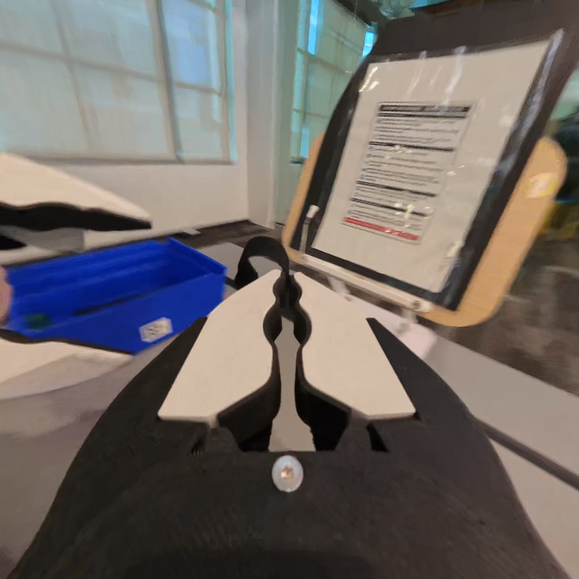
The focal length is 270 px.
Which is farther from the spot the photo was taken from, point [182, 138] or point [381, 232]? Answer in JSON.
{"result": "point [182, 138]"}

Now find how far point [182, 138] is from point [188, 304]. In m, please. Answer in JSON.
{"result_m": 3.037}

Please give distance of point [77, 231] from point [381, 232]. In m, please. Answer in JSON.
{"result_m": 0.356}

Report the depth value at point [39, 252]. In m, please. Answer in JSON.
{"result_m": 2.235}

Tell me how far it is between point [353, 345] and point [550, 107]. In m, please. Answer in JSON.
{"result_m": 0.384}

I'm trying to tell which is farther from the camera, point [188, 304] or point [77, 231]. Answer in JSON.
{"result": "point [188, 304]"}

